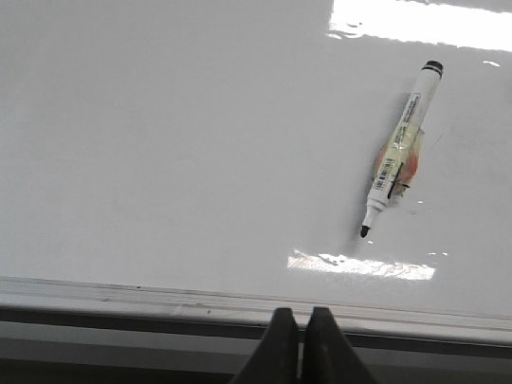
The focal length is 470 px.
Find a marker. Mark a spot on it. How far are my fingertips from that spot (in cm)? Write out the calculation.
Where the fingertips would meet: at (302, 341), depth ~ 11.6 cm
Marker: at (405, 139), depth ~ 32.2 cm
Ahead = object depth - fingertip depth = 32.2 - 11.6 = 20.6 cm
Right of the fingertips ~ 7.0 cm
Down from the fingertips ~ -8.0 cm
Distance = sqrt(ahead**2 + right**2 + down**2) = sqrt(20.6**2 + 7.0**2 + (-8.0)**2) = 23.2 cm
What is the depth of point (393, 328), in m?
0.318
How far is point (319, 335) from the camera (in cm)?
9.7
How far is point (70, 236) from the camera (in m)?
0.307
